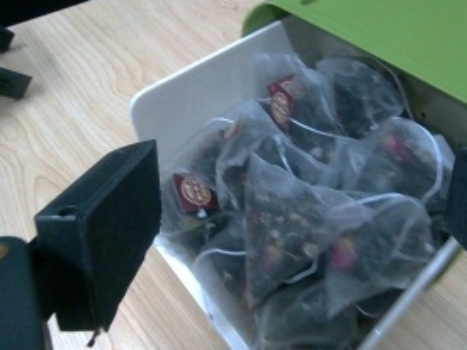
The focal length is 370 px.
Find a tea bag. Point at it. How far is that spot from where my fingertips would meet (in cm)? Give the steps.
Where the fingertips would meet: at (295, 167), depth ≈ 11.2 cm
Tea bag: at (382, 252), depth ≈ 13.3 cm
Ahead = object depth − fingertip depth = 13.3 − 11.2 = 2.1 cm
Right of the fingertips ≈ 3.3 cm
Down from the fingertips ≈ 3.2 cm
Distance = √(ahead² + right² + down²) = √(2.1² + 3.3² + 3.2²) = 5.1 cm
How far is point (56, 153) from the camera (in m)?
0.292
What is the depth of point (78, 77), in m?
0.361
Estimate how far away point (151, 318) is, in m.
0.207
